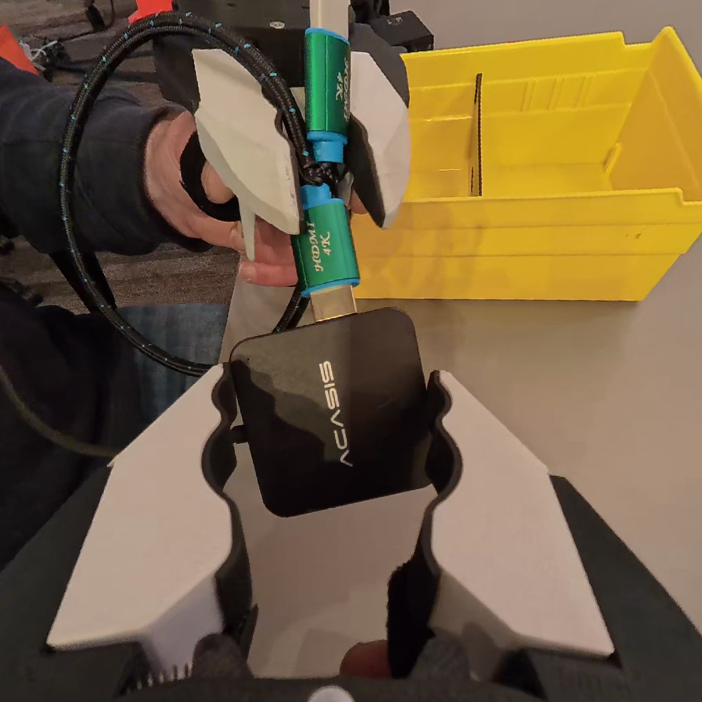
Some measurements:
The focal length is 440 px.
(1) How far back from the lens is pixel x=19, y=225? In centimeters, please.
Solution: about 35.4 centimeters
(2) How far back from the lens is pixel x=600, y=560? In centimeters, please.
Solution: about 7.0 centimeters
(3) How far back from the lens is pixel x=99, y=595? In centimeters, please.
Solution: about 5.9 centimeters
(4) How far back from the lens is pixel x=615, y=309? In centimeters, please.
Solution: about 36.7 centimeters
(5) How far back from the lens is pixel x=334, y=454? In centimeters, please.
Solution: about 13.6 centimeters
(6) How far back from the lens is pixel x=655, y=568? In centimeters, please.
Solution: about 24.3 centimeters
